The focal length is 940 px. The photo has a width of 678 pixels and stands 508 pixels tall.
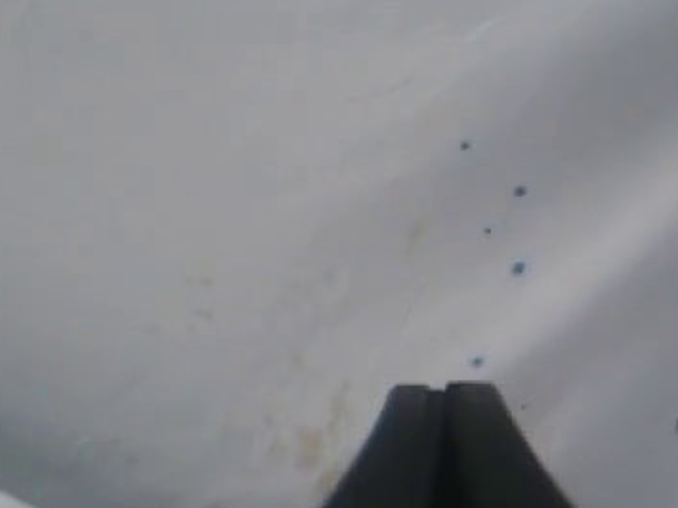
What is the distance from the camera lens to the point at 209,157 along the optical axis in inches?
31.40

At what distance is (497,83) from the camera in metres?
0.757

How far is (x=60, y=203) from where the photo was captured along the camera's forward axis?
81.8 centimetres

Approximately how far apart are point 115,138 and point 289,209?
0.518 feet

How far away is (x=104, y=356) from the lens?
0.824 m

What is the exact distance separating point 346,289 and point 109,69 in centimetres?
27.0

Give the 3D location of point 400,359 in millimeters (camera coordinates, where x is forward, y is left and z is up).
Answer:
(784, -51, -87)

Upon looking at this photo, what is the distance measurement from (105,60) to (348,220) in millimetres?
244

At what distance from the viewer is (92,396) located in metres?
0.828

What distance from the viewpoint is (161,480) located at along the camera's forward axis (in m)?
0.823

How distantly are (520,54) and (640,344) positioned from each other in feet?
0.840

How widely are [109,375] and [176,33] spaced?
0.959 feet

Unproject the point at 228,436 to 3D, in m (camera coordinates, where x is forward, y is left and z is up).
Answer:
(0.812, 0.091, -0.151)

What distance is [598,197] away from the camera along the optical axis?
0.750 meters

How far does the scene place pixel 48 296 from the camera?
2.712 feet

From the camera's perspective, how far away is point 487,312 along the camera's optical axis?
2.524 feet

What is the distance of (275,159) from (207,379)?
193 millimetres

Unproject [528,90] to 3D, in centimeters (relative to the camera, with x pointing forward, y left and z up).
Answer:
(75.4, -15.5, 13.4)
